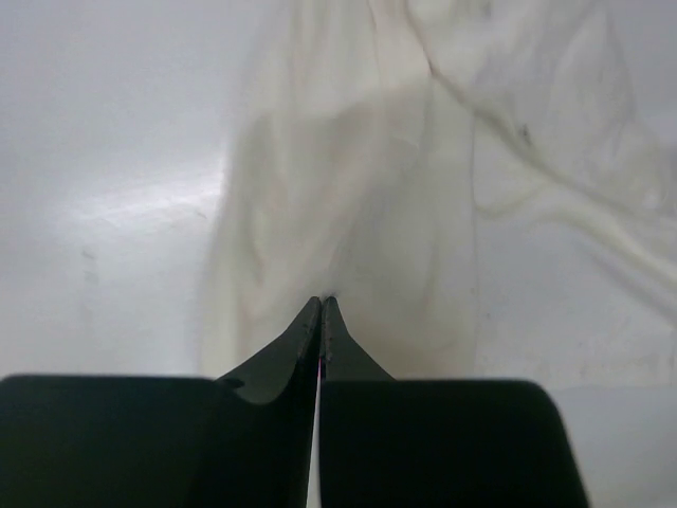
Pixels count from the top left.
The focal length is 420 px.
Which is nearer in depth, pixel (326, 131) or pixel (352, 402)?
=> Pixel (352, 402)
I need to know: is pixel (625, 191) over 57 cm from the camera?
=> No
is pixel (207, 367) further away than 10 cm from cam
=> Yes
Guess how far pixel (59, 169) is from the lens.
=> 22.2 cm
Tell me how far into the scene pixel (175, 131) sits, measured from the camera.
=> 22.5 cm
